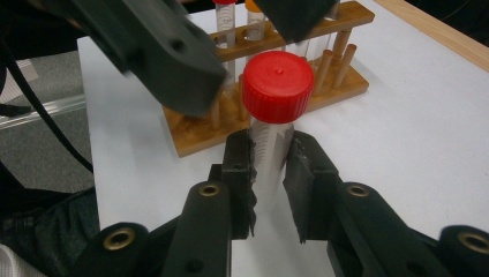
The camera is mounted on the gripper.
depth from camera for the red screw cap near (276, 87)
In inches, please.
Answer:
Roughly 2.2 inches.
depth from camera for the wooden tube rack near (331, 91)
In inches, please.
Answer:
Roughly 11.5 inches.
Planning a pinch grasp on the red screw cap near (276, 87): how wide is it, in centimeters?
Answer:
Roughly 1.6 centimeters.
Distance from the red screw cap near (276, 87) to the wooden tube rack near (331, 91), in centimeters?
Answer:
Roughly 25.9 centimeters.
